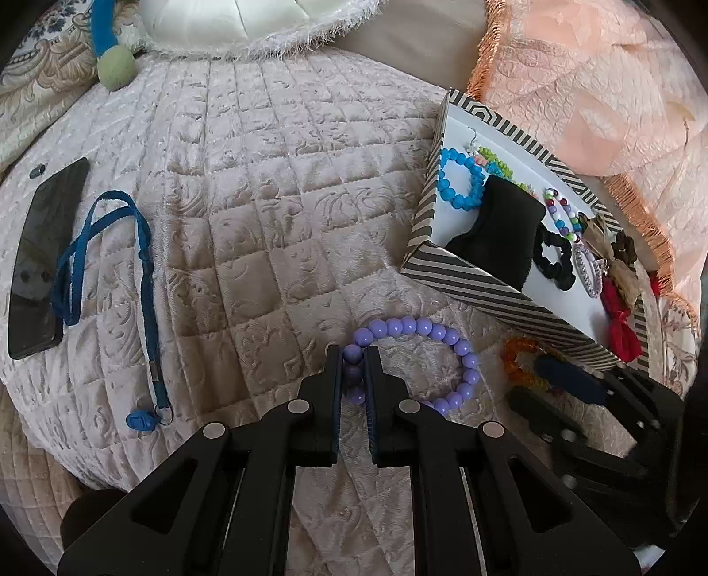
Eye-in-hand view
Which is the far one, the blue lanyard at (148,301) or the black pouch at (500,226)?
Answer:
The black pouch
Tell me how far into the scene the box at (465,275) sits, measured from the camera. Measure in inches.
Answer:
5.2 in
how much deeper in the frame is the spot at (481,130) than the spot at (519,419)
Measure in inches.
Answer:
4.2 in
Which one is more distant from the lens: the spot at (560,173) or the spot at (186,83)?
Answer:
The spot at (560,173)
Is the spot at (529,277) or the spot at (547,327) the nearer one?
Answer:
The spot at (547,327)
